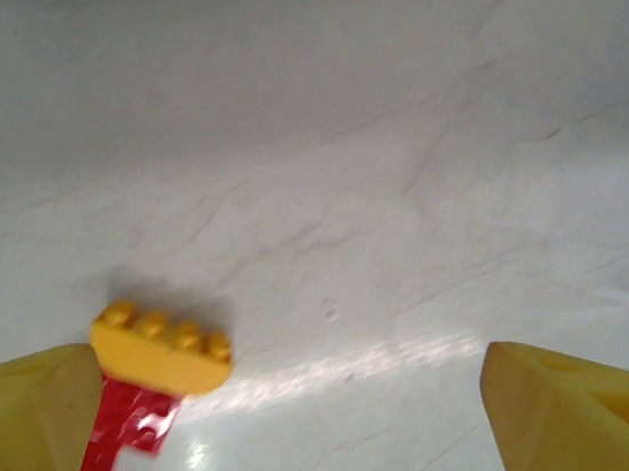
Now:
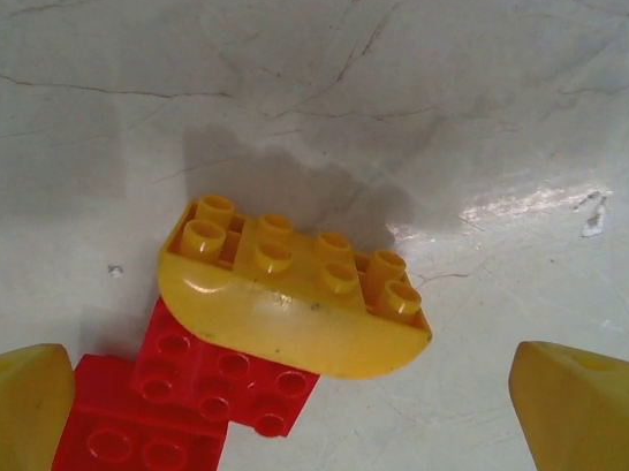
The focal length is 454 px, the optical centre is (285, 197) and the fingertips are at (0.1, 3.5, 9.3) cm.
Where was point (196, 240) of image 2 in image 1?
[111, 317]
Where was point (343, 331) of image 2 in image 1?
[187, 365]
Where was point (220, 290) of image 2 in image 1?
[123, 344]
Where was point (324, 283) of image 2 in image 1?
[178, 343]
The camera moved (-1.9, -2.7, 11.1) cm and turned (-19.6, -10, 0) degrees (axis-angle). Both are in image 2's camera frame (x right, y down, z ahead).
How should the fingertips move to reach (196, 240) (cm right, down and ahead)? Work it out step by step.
In image 1: (111, 317)
Lens distortion: small
Without the rotation = (111, 317) rotated by (19.6, 10, 0) degrees = (201, 157)
Disparity in y = 157 - 240 = -83 px
Pixels from centre = 157 - 197 = -40 px
Depth = (focal length * move down - pixels from centre * move ahead) / disparity = (454 * (-2.7) - (-40) * 11.1) / (-83) = (-1225.8 - (-444)) / (-83) = -781.8 / (-83) = 9.4 cm
Right of the camera = (x - centre x) * depth / focal length = (196 - 285) * 9.4 / 454 = -1.8 cm
Down from the camera = (y - centre y) * depth / focal length = (240 - 197) * 9.4 / 454 = 0.9 cm
Offset = (right, down, depth) - fingertips = (-1.8, 0.9, 9.4) - (0.1, 3.5, 9.3) = (-1.9, -2.6, 0.1) cm
Between the fingers? no
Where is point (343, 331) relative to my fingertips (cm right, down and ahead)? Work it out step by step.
In image 1: (187, 365)
Lens distortion: small
Without the rotation = (187, 365) rotated by (19.6, 10, 0) degrees = (272, 201)
Disparity in y = 201 - 331 = -130 px
Pixels from centre = 201 - 197 = 4 px
Depth = (focal length * move down - pixels from centre * move ahead) / disparity = (454 * (-2.7) - 4 * 11.1) / (-130) = (-1225.8 - 44.4) / (-130) = -1270.2 / (-130) = 9.8 cm
Right of the camera = (x - centre x) * depth / focal length = (343 - 285) * 9.8 / 454 = 1.3 cm
Down from the camera = (y - centre y) * depth / focal length = (331 - 197) * 9.8 / 454 = 2.9 cm
Offset = (right, down, depth) - fingertips = (1.3, 2.9, 9.8) - (0.1, 3.5, 9.3) = (1.2, -0.6, 0.5) cm
Between the fingers? maybe
